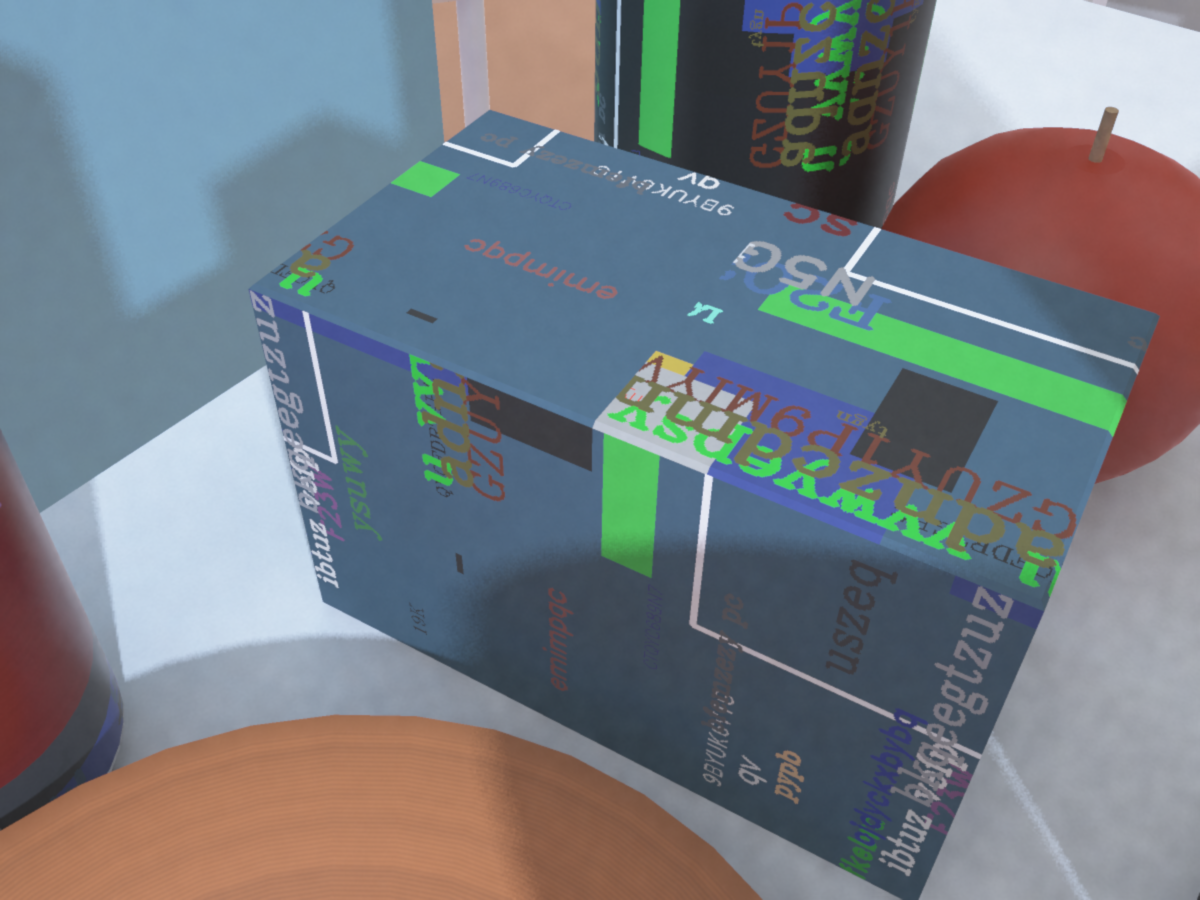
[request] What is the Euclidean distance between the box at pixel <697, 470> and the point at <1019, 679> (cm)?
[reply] About 10.4cm.
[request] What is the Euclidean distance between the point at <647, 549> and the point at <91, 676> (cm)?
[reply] About 9.6cm.
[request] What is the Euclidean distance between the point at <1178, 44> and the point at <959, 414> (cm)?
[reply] About 33.2cm.
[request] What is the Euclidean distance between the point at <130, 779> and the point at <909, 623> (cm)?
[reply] About 12.0cm.
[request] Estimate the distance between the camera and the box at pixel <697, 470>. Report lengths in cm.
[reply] About 15.4cm.
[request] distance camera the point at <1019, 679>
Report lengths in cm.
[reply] About 22.3cm.
